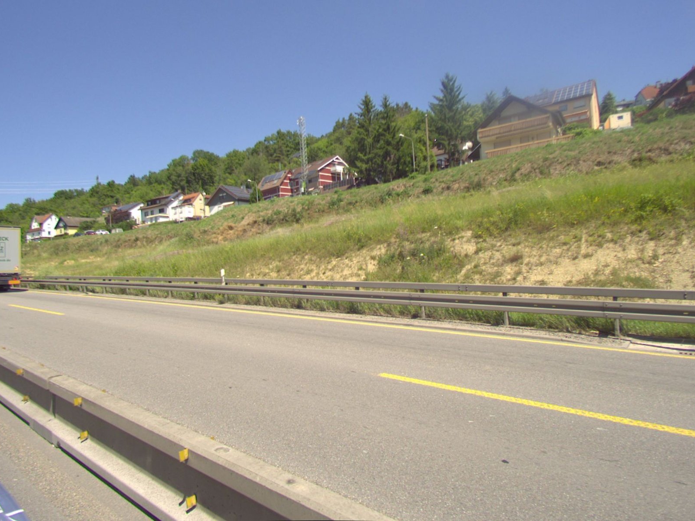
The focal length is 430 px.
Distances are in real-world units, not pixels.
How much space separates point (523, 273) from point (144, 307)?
42.5 feet

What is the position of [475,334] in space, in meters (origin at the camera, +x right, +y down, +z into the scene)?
(2.50, 1.41, 8.64)

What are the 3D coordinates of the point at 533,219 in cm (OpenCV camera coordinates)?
(641, -137, 1538)

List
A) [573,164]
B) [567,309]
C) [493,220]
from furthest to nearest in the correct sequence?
[573,164] → [493,220] → [567,309]

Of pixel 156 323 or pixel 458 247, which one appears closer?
pixel 156 323

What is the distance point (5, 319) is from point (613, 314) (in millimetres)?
15173

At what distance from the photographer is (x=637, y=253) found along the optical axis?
490 inches

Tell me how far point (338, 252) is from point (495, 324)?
10611 millimetres

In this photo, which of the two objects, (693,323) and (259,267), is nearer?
(693,323)

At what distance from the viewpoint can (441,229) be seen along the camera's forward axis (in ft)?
56.4

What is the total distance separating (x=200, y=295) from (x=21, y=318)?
5.89 m

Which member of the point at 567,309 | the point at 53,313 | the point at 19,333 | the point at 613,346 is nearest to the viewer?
the point at 613,346

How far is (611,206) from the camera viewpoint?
14.4 m

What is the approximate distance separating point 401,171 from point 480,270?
46594 millimetres

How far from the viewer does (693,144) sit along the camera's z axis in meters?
27.2

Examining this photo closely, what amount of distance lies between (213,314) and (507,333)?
8073mm

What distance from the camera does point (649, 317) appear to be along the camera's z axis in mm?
7720

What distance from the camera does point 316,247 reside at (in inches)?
813

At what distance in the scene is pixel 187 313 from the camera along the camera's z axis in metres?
13.0

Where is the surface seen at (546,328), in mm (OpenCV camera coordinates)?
(3956, 1325, 8901)

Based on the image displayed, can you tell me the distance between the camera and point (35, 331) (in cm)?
968

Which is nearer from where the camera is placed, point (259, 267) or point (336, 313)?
point (336, 313)

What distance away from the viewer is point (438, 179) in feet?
135
